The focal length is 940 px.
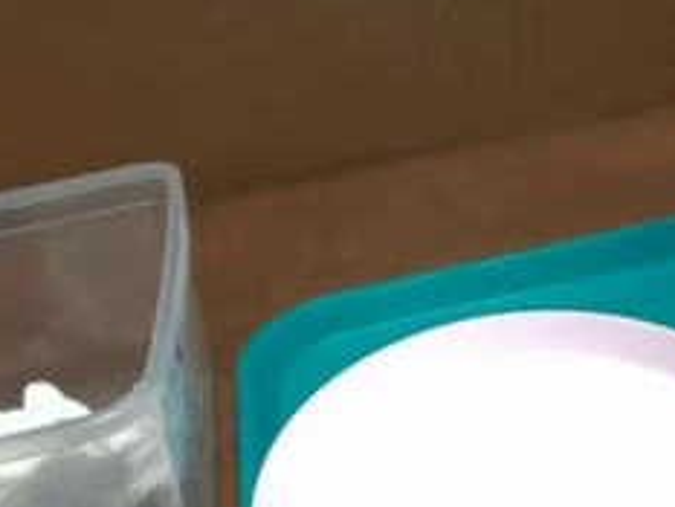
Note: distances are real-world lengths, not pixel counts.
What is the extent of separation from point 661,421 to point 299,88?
0.338 m

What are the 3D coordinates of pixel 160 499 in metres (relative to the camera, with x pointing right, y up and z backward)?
(-0.051, -0.072, -0.275)

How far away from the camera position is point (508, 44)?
593 mm

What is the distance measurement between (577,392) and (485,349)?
1.70 inches

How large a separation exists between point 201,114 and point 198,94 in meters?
0.013

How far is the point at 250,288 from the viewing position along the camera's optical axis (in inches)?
20.05

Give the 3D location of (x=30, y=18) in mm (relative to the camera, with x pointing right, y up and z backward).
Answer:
(-180, 138, -570)

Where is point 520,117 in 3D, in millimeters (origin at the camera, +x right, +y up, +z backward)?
(120, 89, -616)

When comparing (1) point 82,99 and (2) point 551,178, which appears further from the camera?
(1) point 82,99

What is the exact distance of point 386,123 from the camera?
61.2 cm

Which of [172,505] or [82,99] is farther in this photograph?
[82,99]

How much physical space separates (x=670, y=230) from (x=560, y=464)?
0.538 ft

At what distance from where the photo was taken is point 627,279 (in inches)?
17.25

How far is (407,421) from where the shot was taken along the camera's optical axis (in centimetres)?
36.6

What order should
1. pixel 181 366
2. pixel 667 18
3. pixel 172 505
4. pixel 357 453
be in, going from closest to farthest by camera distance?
pixel 172 505, pixel 181 366, pixel 357 453, pixel 667 18

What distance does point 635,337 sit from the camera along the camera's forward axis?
1.200 ft

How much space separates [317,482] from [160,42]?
1.103ft

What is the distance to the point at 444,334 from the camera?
15.27 inches

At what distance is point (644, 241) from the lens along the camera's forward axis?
44.7 cm

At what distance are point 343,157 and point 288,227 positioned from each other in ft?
0.263

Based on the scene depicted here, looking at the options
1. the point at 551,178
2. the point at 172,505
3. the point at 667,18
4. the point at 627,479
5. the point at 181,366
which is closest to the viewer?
the point at 172,505

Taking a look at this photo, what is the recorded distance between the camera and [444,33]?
1.923 feet
